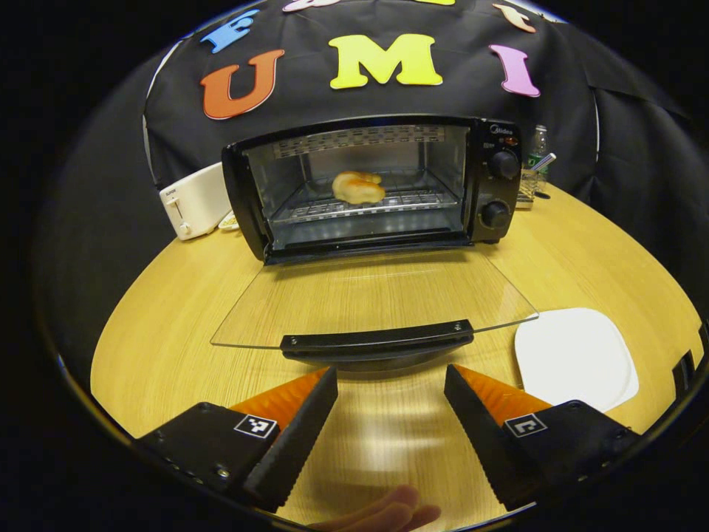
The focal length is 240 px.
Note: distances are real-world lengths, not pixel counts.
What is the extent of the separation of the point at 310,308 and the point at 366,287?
0.066 m

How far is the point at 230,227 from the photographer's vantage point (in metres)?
0.449

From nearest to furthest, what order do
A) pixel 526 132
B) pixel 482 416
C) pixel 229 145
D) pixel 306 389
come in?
pixel 482 416 → pixel 306 389 → pixel 229 145 → pixel 526 132

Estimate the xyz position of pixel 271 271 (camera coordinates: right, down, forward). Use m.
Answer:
(-0.116, 0.008, 0.315)

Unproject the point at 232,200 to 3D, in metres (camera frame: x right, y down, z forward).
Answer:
(-0.148, -0.086, 0.243)

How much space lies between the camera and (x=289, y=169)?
34.4cm

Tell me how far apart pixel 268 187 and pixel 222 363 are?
0.238 m

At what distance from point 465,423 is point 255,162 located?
323 millimetres

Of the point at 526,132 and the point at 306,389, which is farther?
the point at 526,132

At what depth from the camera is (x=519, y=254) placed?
25.8cm

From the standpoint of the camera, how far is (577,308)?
0.514 ft

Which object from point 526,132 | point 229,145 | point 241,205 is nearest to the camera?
point 229,145

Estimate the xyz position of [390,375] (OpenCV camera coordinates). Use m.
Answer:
(0.025, 0.099, 0.168)

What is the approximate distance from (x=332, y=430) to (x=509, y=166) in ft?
1.024

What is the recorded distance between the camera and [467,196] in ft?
0.734

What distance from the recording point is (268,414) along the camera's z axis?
84mm

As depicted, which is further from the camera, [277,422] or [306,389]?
[306,389]

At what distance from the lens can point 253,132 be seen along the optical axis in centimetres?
55.7

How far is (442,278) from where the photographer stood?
0.248m

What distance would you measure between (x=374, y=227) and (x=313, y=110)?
1.723 ft

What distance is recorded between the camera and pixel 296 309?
0.245 m

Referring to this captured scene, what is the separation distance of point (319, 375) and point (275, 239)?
0.219 m
